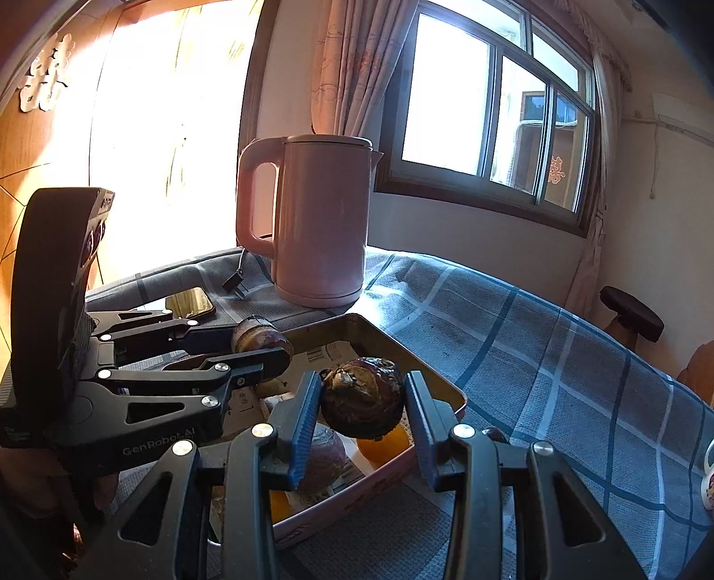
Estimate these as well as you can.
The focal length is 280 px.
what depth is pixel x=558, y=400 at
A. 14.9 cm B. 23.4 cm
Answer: B. 23.4 cm
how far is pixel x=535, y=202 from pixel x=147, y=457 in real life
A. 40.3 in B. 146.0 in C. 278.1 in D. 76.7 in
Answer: D. 76.7 in
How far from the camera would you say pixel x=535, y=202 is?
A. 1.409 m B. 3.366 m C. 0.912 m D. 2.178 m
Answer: A. 1.409 m
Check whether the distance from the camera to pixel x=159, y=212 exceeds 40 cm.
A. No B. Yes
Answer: B. Yes
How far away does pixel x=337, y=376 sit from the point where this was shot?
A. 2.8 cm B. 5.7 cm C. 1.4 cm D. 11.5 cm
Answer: D. 11.5 cm
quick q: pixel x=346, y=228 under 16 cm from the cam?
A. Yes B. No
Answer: B. No
